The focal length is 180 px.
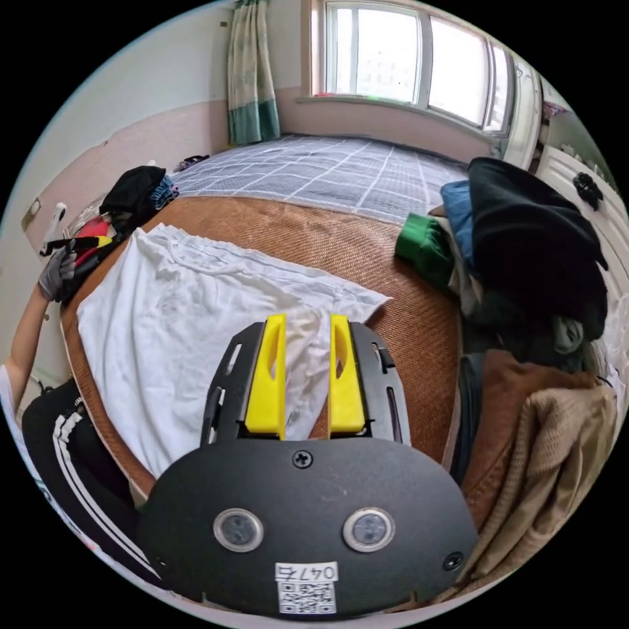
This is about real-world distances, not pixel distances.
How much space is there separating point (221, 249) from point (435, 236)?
416mm

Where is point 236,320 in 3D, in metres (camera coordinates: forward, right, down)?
(0.250, -0.116, 0.000)

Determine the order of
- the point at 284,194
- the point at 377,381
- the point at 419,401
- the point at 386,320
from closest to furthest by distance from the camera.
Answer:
the point at 377,381 → the point at 419,401 → the point at 386,320 → the point at 284,194

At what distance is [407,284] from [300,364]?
213 millimetres

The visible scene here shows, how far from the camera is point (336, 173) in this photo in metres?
0.579

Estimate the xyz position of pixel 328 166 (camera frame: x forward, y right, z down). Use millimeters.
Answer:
(634, 51, -656)

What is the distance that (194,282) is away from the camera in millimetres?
285

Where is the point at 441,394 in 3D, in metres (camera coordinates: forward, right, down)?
(0.193, 0.159, 0.095)

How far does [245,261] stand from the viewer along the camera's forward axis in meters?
0.313

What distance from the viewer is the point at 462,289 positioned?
0.239m

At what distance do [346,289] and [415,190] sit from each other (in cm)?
58.3

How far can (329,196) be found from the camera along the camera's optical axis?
1.494ft

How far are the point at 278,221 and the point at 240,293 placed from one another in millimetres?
218

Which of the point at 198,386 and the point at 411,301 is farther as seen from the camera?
the point at 411,301

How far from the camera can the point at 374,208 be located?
419mm

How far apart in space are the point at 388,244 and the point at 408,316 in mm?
168

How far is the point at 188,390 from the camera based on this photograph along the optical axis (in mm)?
190

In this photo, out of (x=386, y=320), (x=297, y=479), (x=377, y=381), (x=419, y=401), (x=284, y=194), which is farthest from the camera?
(x=284, y=194)

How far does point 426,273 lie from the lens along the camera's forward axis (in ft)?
0.908

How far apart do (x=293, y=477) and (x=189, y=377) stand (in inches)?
8.92

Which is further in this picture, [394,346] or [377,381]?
[394,346]

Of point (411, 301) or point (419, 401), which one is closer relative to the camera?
point (419, 401)

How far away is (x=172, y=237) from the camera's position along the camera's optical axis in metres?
0.366
